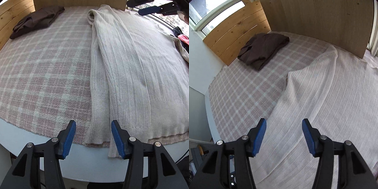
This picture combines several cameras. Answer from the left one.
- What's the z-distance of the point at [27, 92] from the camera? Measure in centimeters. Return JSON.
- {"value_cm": 13.2}
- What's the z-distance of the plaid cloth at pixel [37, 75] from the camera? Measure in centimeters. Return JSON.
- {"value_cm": 14.3}
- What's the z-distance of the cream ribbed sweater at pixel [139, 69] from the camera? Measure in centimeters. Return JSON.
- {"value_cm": 14.5}
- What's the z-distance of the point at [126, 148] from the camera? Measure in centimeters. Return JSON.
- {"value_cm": 6.4}
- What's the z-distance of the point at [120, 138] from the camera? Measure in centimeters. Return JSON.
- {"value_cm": 7.5}
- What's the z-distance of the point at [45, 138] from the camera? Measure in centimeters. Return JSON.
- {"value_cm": 11.1}
